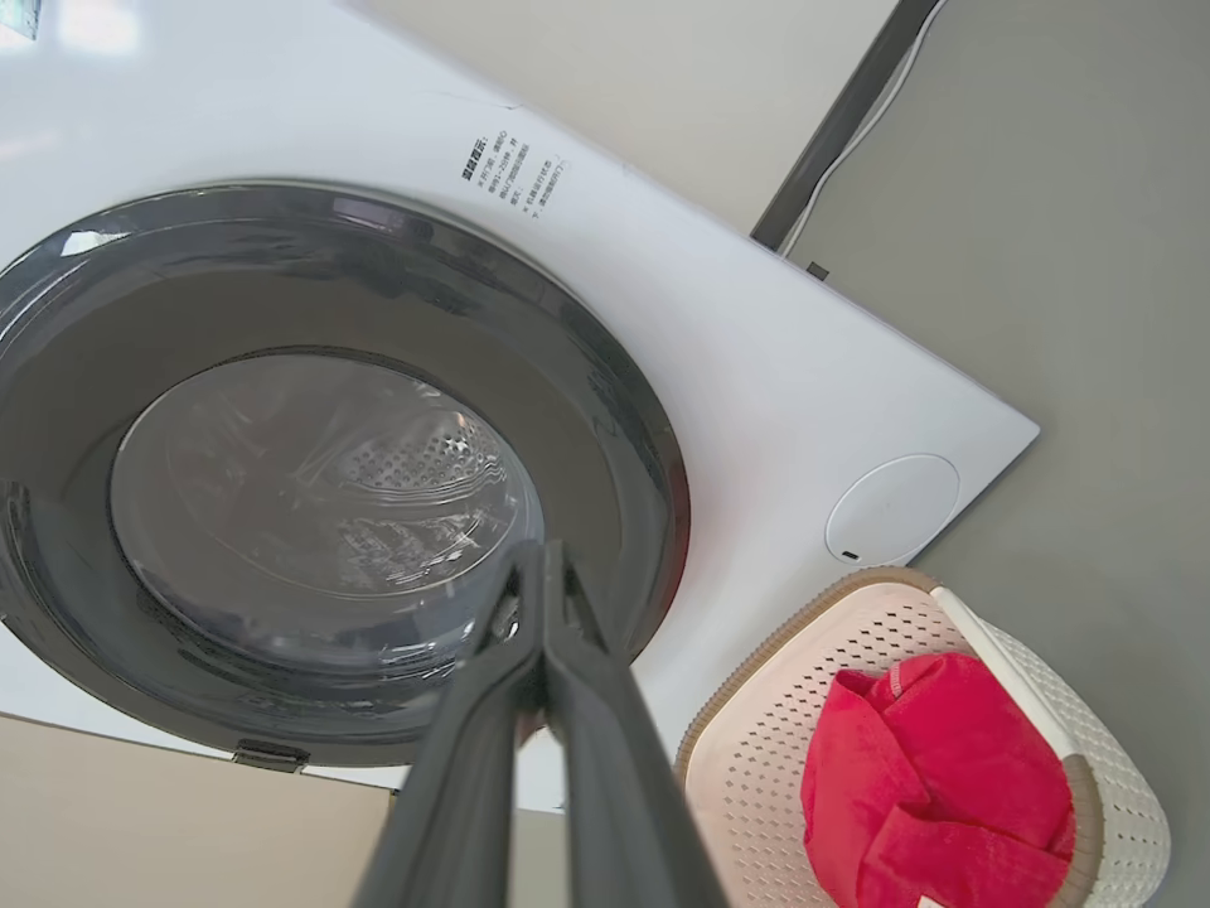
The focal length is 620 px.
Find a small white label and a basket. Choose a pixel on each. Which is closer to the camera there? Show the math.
Small white label: at (511, 172), depth ≈ 28.5 cm
Basket: at (722, 754), depth ≈ 43.4 cm
Compare the depths: 28.5 < 43.4
Answer: small white label
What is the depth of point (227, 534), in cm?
43.9
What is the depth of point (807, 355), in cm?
35.5
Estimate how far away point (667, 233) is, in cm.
30.7
